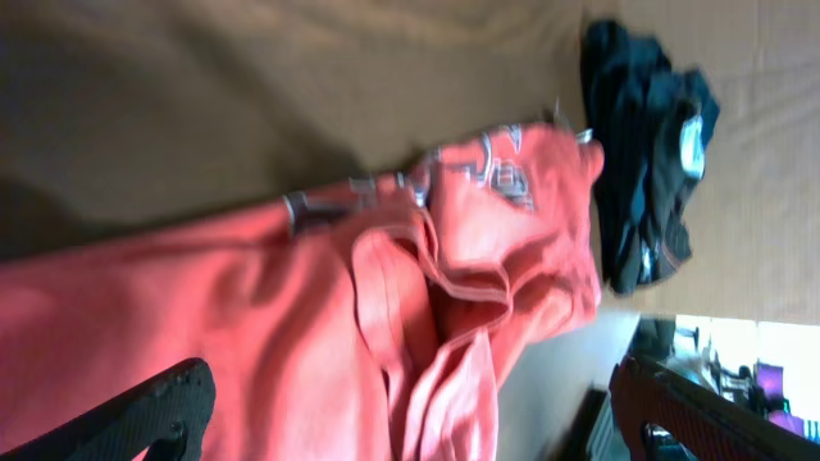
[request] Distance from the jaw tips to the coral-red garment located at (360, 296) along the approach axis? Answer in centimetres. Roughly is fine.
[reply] About 5 cm
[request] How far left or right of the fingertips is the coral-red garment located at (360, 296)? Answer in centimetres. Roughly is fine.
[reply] 2 cm left
